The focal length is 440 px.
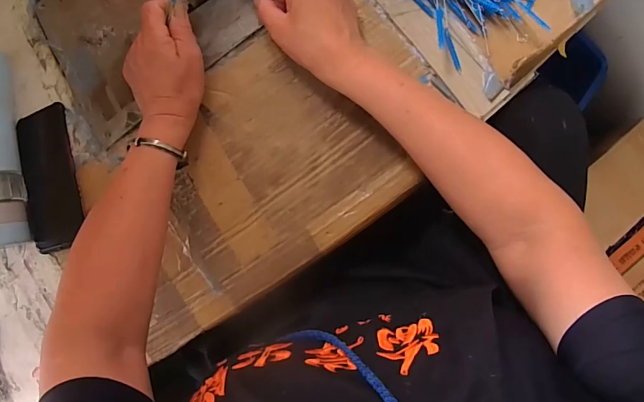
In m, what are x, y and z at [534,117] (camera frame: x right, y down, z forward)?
(0.210, -0.074, 0.392)

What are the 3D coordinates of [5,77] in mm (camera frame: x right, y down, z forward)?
(-377, -134, 415)

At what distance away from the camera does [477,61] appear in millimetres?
408

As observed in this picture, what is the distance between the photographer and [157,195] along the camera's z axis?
13.43 inches

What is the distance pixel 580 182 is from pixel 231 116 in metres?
0.367

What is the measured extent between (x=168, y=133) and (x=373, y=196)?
19.7 centimetres

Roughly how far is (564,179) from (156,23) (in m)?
0.421

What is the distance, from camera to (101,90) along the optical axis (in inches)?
16.65

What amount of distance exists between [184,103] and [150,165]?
0.219 feet

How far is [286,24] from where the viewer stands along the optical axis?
35.7 centimetres

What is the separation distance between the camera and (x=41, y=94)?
438 millimetres

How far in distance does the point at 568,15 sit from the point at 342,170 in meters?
0.305

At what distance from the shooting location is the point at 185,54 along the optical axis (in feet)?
1.212

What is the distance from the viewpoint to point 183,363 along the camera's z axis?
457 millimetres

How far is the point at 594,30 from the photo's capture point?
787 mm

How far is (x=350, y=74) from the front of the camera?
0.352 metres

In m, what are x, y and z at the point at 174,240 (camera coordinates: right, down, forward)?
(-0.148, 0.043, 0.431)
